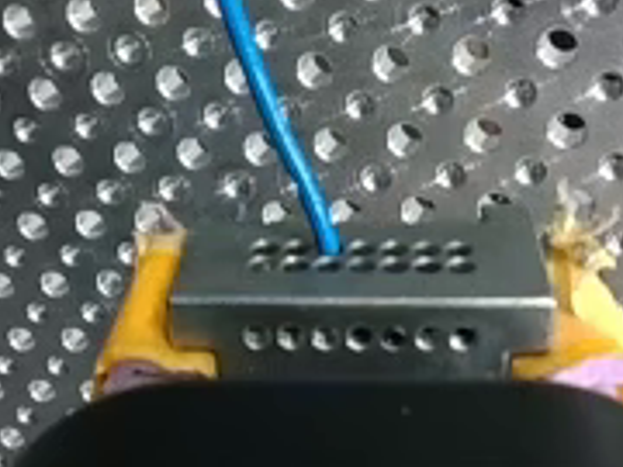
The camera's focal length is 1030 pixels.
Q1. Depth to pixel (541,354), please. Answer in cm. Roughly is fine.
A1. 12 cm or so.

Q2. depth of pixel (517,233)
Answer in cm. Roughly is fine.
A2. The camera is 12 cm from pixel (517,233).

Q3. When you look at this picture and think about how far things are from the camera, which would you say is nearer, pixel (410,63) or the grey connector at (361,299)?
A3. That would be the grey connector at (361,299).

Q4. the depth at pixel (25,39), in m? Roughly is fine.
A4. 0.28 m.

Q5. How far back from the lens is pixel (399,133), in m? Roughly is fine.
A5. 0.26 m or so.

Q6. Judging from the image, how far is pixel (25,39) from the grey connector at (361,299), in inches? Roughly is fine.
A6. roughly 8 in

